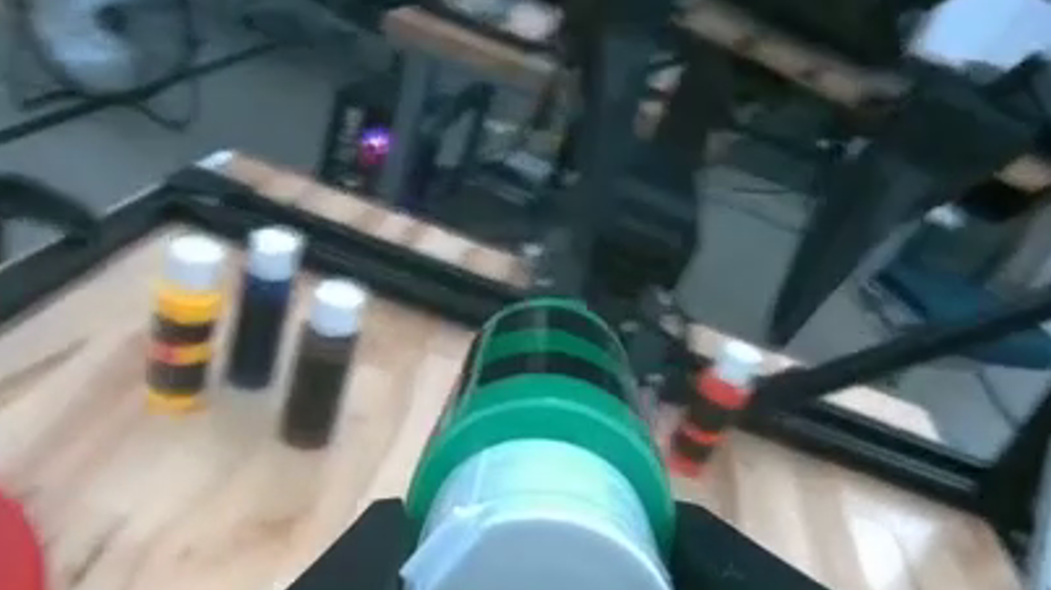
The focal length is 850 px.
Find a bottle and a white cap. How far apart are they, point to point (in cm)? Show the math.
Bottle: pixel (277, 244), depth ≈ 49.8 cm
White cap: pixel (340, 296), depth ≈ 47.0 cm
Difference in the image plane ≈ 5.4 cm
Depth difference = 49.8 − 47.0 = 2.8 cm
Total distance = √(difference in the image plane² + depth difference²) = √(5.4² + 2.8²) = 6.1 cm
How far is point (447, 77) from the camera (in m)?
1.861
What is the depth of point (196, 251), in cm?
46.0
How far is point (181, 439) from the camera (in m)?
0.478
